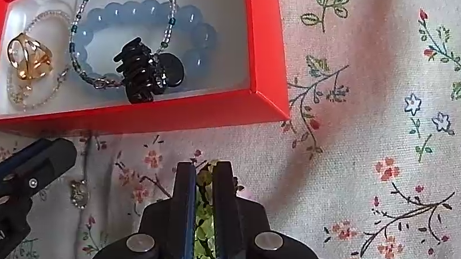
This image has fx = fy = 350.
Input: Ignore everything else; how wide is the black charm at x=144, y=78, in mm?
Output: 14mm, roughly.
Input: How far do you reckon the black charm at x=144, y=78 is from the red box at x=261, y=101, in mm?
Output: 43mm or so.
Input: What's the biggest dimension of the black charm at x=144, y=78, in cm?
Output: Maybe 2.3cm.
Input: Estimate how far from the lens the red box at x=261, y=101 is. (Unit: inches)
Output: Approximately 4.9in.
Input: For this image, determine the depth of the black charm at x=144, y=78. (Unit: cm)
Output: Depth: 12.7cm.
